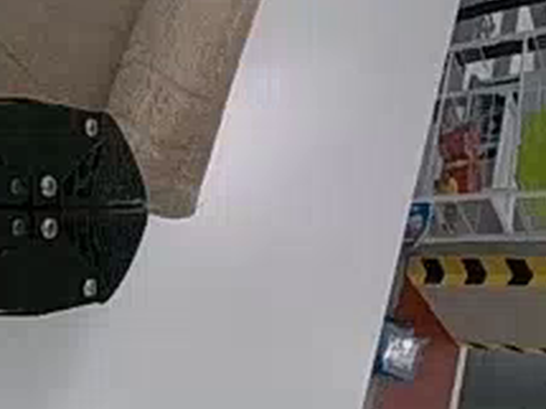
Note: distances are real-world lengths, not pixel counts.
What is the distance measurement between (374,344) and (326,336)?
0.091 metres

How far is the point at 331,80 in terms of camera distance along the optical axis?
0.516m

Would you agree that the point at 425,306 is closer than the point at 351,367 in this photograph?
No

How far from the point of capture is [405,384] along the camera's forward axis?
94.96 inches

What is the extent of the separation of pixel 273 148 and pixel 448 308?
94.33 inches

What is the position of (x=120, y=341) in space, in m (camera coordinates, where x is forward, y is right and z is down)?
(0.321, -0.085, 0.077)

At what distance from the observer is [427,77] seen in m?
0.702

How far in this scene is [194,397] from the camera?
0.362m

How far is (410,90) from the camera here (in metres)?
0.655

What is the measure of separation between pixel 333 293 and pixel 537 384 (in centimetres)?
473.8

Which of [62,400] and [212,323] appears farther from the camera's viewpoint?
[212,323]

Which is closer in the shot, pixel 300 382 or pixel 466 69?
pixel 300 382

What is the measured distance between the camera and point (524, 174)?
1.614m

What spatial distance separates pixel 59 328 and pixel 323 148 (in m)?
0.282

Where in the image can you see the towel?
[191,92]

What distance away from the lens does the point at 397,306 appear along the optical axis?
2376 millimetres

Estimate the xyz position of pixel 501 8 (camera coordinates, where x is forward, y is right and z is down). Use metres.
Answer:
(2.422, 1.049, -0.898)

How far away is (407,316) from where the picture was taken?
2.467 m
